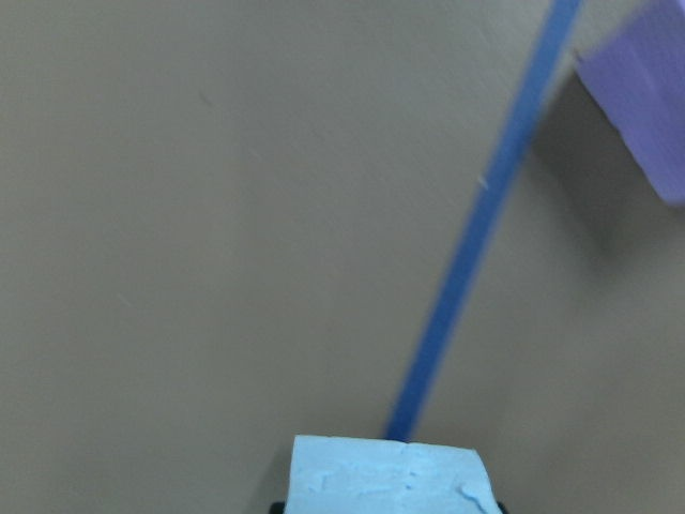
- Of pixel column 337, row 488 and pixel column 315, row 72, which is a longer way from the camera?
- pixel column 315, row 72
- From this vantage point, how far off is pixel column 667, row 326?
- approximately 0.187 m
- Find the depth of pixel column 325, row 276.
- approximately 0.188 m
